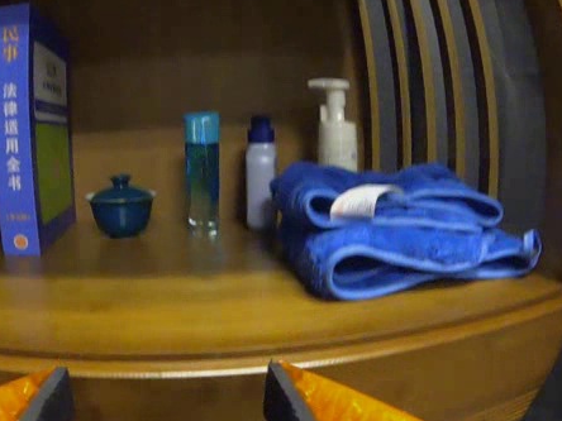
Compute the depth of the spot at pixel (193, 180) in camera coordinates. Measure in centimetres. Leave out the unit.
42.4
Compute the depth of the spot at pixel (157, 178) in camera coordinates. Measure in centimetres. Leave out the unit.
49.2
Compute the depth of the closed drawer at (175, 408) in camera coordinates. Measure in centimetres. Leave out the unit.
16.5
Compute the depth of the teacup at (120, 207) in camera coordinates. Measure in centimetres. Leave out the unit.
37.6
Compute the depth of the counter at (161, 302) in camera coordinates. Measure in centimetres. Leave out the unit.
24.0
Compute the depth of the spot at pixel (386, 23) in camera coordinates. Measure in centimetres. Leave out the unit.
44.3
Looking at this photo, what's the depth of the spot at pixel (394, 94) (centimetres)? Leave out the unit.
45.7
